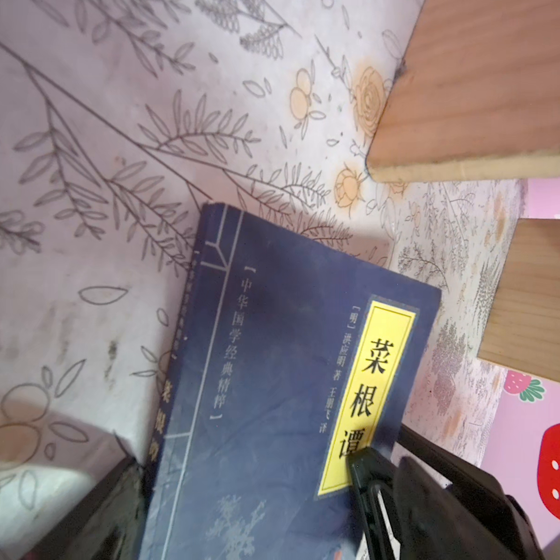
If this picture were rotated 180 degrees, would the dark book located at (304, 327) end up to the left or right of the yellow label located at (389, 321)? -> right
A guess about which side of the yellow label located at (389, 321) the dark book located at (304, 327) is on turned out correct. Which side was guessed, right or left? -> left
